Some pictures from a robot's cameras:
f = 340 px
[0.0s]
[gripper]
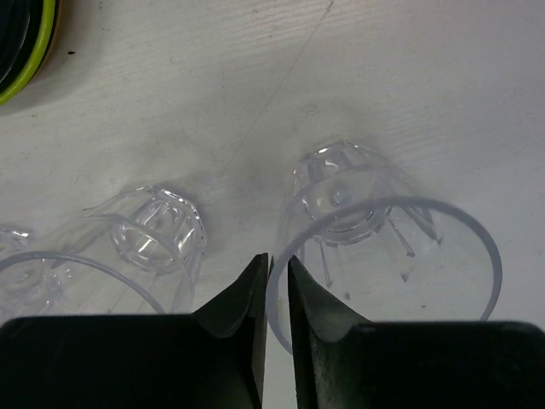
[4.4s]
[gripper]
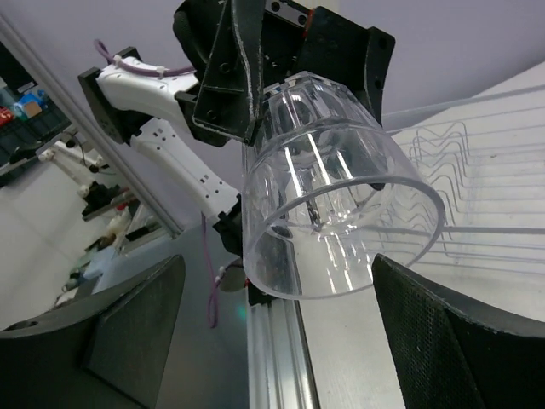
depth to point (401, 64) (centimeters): 75.9
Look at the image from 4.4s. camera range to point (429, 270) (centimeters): 48.2
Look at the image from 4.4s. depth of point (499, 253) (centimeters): 45.0
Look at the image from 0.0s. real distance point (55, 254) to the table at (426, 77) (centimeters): 24.6
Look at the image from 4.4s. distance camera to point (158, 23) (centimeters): 65.5
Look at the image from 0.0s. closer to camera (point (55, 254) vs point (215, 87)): point (215, 87)
